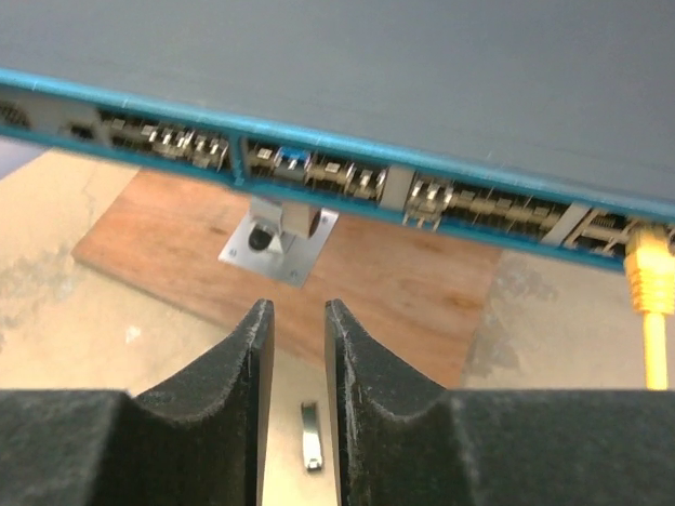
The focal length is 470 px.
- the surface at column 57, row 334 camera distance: 47.8 centimetres
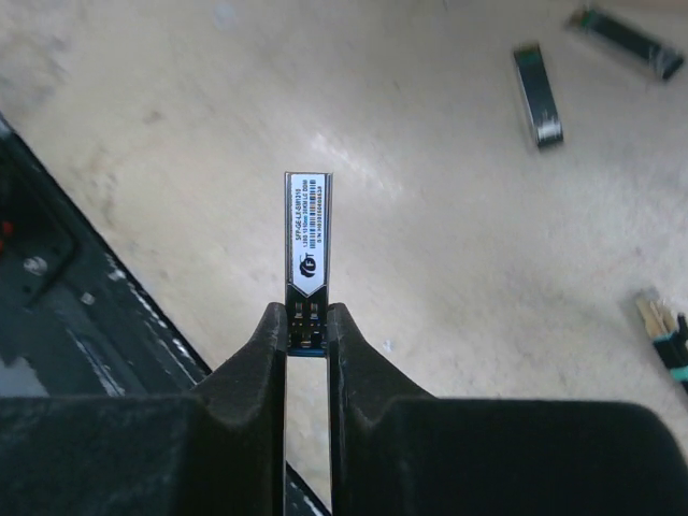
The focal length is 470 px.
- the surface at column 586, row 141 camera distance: 25.6 centimetres
